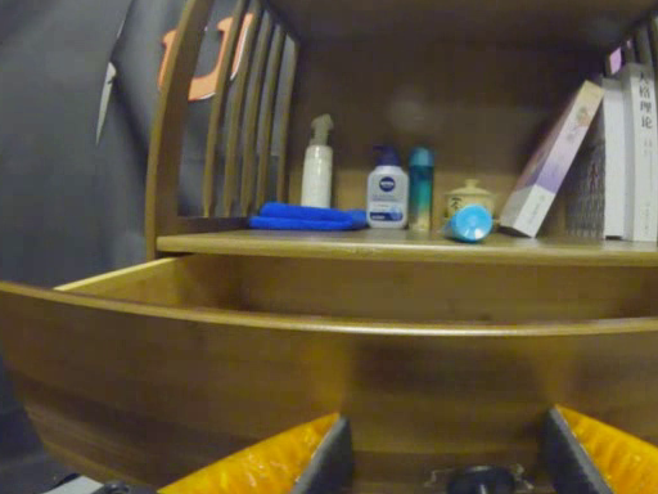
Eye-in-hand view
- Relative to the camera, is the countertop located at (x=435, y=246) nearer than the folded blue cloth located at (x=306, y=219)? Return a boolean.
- True
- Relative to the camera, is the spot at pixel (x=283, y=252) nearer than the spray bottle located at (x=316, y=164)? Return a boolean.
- True
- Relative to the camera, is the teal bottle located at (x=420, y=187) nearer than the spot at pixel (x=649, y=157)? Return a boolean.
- False
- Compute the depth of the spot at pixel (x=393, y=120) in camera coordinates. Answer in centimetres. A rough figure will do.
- 65 centimetres
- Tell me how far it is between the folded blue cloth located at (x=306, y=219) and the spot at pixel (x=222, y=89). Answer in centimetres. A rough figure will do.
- 22 centimetres
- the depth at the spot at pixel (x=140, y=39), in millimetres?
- 1015 millimetres
